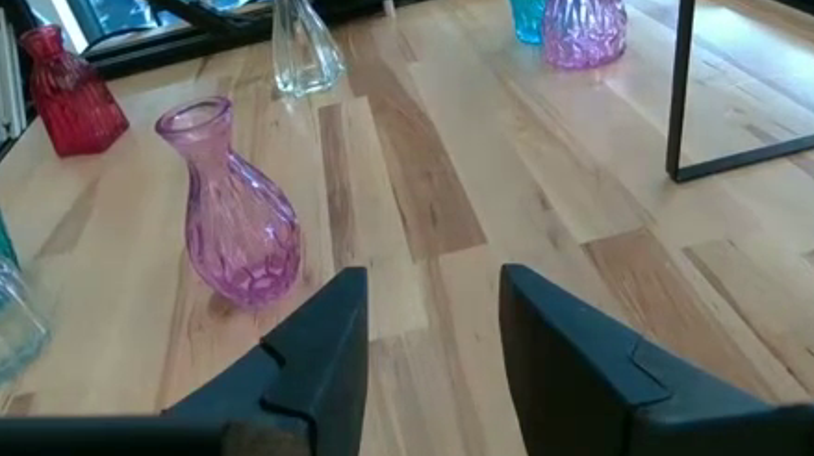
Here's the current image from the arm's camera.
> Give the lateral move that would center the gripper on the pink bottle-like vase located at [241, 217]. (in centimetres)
8.0 centimetres left.
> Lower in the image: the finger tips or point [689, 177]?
The finger tips.
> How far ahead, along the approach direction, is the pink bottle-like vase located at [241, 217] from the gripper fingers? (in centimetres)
18.4 centimetres.
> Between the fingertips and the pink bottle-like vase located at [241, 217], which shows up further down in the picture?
The fingertips.
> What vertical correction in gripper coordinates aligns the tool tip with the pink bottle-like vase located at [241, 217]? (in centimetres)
6.5 centimetres down.
